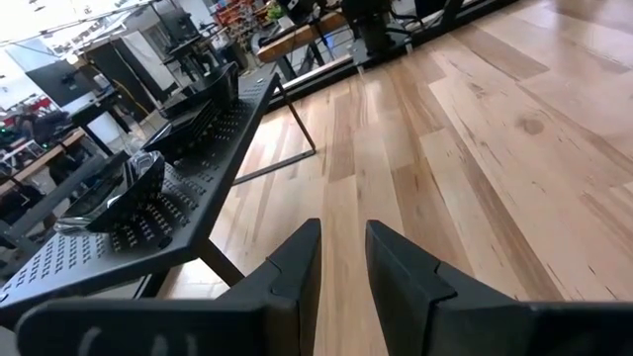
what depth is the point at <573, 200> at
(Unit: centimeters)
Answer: The camera is 24.9 centimeters from the point at <573, 200>.
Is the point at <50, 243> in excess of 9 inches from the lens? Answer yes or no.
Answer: yes
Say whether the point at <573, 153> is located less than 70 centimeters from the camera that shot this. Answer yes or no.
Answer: yes
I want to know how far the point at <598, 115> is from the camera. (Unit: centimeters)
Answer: Estimated at 30.3 centimeters.
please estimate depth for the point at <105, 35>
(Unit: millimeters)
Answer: 4021 millimeters or so.
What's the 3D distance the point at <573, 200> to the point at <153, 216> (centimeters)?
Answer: Somewhere around 32.4 centimeters.
